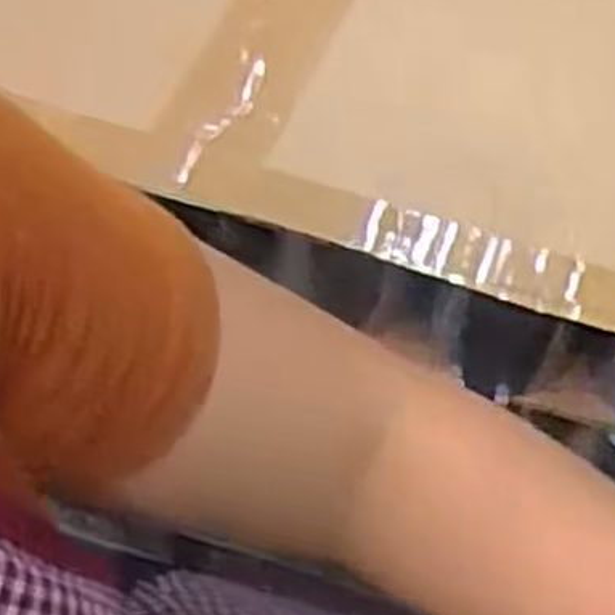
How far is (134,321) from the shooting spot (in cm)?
34.0

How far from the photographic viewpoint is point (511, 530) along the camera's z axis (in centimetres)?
42.2

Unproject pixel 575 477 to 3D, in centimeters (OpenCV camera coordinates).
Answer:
(9.8, 6.2, 43.0)

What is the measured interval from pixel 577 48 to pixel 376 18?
111 mm

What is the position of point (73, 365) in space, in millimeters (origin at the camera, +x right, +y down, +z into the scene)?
(-62, 15, 329)

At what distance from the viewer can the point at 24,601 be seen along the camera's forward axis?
31.6 centimetres

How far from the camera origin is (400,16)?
2.145 feet

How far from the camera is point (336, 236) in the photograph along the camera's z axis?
1.893ft

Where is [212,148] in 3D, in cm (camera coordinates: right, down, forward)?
(-4.7, -8.1, 61.1)

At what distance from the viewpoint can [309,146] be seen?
60.7 cm

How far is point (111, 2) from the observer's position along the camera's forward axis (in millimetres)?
698

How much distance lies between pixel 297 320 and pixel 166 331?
82 millimetres

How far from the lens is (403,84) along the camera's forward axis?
625 millimetres

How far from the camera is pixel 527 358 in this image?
0.65 meters
